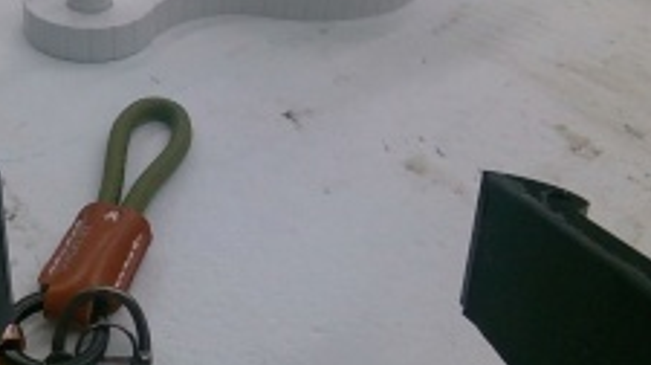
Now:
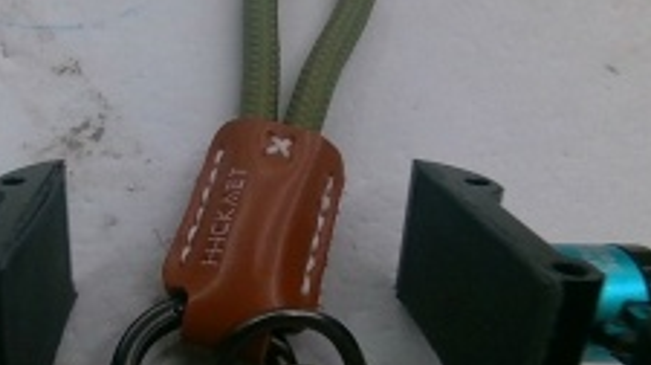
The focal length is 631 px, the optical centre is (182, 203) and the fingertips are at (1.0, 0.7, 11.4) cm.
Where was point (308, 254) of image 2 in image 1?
[121, 269]
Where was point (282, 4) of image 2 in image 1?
[131, 151]
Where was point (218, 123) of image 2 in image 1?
[81, 207]
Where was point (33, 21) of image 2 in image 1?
out of view
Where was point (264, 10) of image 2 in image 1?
[117, 152]
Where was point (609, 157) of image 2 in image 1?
[317, 236]
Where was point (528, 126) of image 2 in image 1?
[272, 219]
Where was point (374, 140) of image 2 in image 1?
[180, 225]
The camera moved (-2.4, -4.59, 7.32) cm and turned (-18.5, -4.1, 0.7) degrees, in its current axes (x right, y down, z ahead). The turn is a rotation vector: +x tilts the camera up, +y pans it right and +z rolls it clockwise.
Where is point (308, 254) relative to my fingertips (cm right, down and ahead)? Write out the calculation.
In image 1: (121, 269)
Lens distortion: small
Without the rotation = (121, 269) rotated by (18.5, 4.1, -0.7) degrees = (166, 63)
Disparity in y = 63 - 254 = -191 px
Pixels from centre = 63 - 203 = -140 px
Depth = (focal length * move down - pixels from centre * move ahead) / disparity = (631 * (-4.59) - (-140) * 7.32) / (-191) = (-2896.29 - (-1024.8)) / (-191) = -1871.49 / (-191) = 9.8 cm
Right of the camera = (x - centre x) * depth / focal length = (308 - 182) * 9.8 / 631 = 2.0 cm
Down from the camera = (y - centre y) * depth / focal length = (254 - 203) * 9.8 / 631 = 0.8 cm
From the fingertips = (right, down, depth) - fingertips = (2.0, 0.8, 9.8) - (1.0, 0.7, 11.4) = (1.0, 0.1, -1.6) cm
If I closed now, would that point be between the fingertips? yes
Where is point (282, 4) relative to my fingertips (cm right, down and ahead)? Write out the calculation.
In image 1: (131, 151)
Lens distortion: small
Without the rotation = (131, 151) rotated by (18.5, 4.1, -0.7) degrees = (172, -67)
Disparity in x = 172 - 282 = -110 px
Pixels from centre = 172 - 182 = -10 px
Depth = (focal length * move right - pixels from centre * move ahead) / disparity = (631 * (-2.4) - (-10) * 7.32) / (-110) = (-1514.4 - (-73.2)) / (-110) = -1441.2 / (-110) = 13.1 cm
Right of the camera = (x - centre x) * depth / focal length = (282 - 182) * 13.1 / 631 = 2.1 cm
Down from the camera = (y - centre y) * depth / focal length = (4 - 203) * 13.1 / 631 = -4.1 cm
From the fingertips = (right, down, depth) - fingertips = (2.1, -4.1, 13.1) - (1.0, 0.7, 11.4) = (1.1, -4.8, 1.7) cm
If I closed now, would that point be between the fingertips? no
